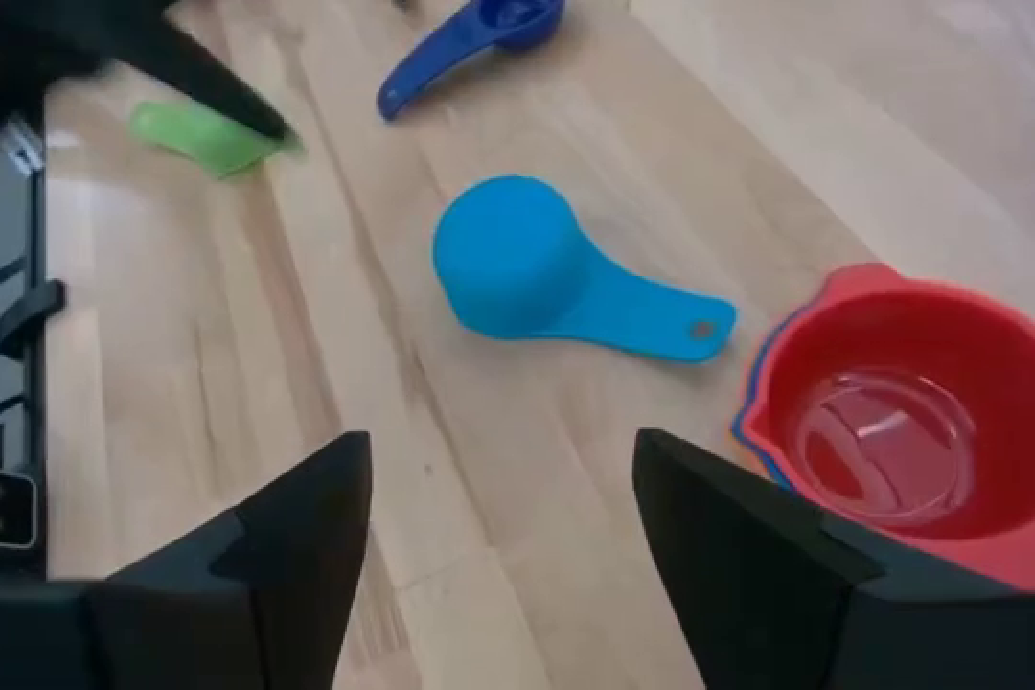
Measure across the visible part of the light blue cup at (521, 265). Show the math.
Actual span: about 11.1 cm
Edges: (445, 215), (663, 358)
Span in pixels = sqrt((663 - 445)^2 + (358 - 215)^2) = 261 px
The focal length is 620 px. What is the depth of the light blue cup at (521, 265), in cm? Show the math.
Depth = focal length * actual span / span in pixels = 620 * 11.1 / 261 = 26.4 cm
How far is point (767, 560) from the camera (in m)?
0.069
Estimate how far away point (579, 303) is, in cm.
27.4
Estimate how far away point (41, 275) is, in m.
0.444
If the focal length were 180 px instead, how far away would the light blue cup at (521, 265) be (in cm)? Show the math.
Depth = focal length * actual span / span in pixels = 180 * 11.1 / 261 = 7.7 cm
